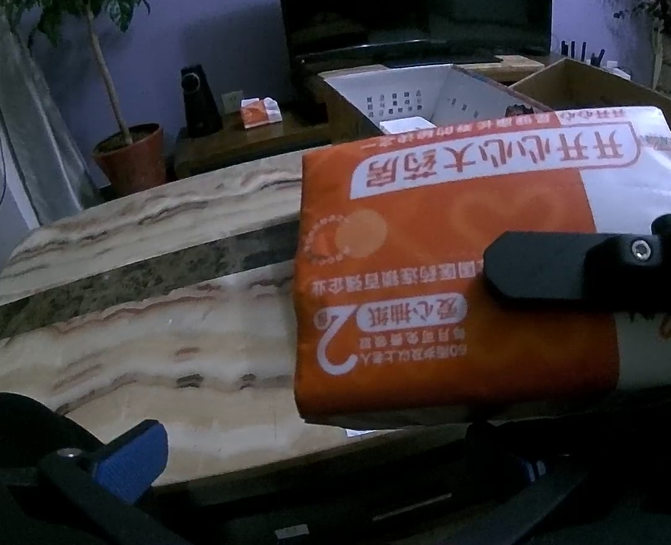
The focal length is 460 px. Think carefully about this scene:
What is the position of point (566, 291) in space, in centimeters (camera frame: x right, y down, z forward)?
(5.7, 0.4, 10.2)

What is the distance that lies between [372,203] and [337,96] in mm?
462

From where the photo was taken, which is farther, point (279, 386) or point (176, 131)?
point (176, 131)

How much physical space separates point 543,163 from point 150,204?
0.86m

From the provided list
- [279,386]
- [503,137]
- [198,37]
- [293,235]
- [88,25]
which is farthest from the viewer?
[198,37]

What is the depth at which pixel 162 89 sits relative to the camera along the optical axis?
62.43 inches

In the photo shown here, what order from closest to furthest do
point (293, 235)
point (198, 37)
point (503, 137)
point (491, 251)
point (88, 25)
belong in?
point (491, 251) → point (503, 137) → point (293, 235) → point (88, 25) → point (198, 37)

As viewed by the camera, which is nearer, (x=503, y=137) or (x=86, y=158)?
(x=503, y=137)

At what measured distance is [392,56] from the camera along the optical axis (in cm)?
154.5

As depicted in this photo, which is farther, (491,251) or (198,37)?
(198,37)

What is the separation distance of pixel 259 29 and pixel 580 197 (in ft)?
5.73

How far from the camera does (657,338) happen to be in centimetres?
9.6

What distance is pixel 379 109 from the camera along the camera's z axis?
2.167 feet

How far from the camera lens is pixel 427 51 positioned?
156.1 cm

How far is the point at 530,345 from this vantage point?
0.11 m

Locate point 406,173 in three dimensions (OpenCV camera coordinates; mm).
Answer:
(22, -30, 138)

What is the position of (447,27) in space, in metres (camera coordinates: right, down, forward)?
(0.425, -0.933, 1.518)

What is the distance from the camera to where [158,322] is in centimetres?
56.7

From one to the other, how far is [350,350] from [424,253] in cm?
3.3

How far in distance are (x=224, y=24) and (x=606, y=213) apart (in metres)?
1.75

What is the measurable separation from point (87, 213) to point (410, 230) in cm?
94.3

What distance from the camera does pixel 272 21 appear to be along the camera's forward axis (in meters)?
1.56

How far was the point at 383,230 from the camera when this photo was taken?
0.13 m
